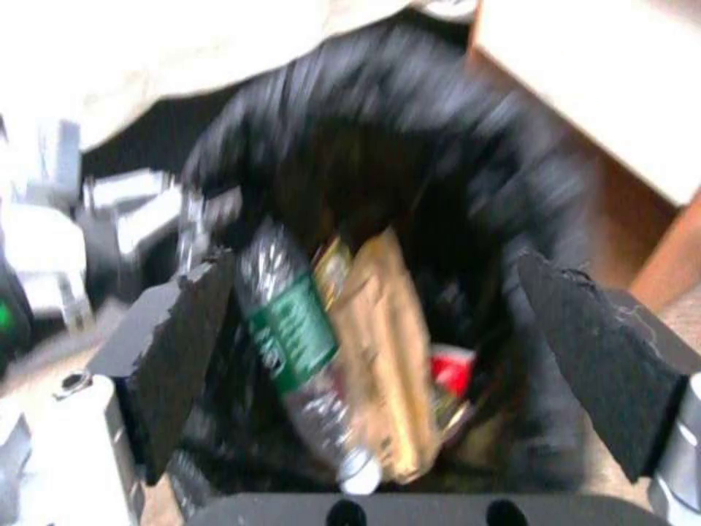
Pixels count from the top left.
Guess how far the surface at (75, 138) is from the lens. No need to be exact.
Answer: Around 21 centimetres.
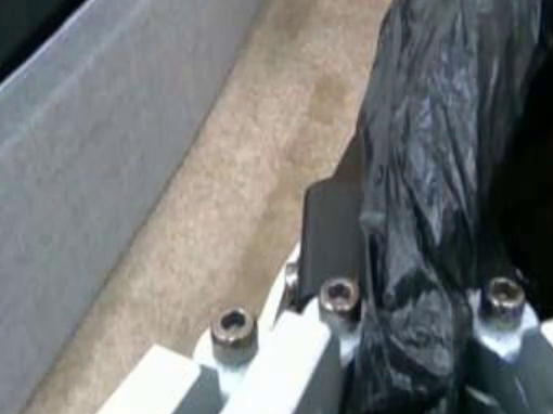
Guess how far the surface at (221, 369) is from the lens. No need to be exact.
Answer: Around 9 centimetres.
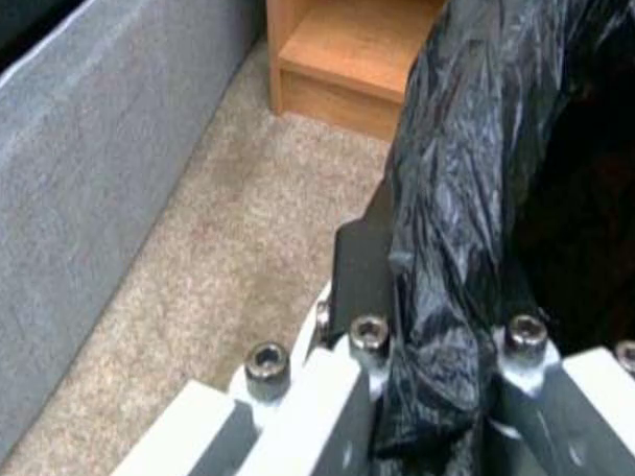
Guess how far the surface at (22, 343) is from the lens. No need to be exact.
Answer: Around 42 centimetres.
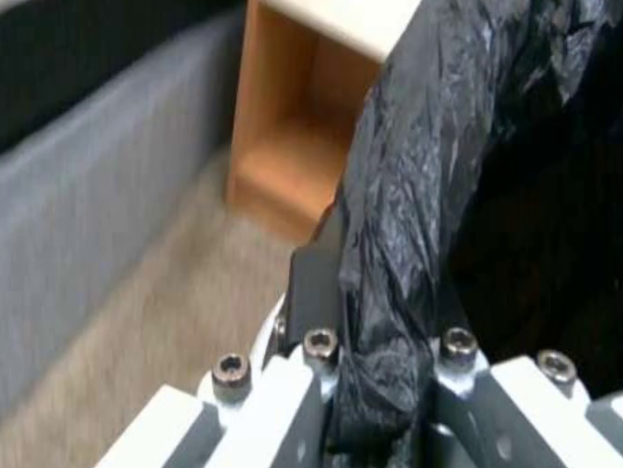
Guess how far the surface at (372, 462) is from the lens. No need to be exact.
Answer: Around 9 centimetres.
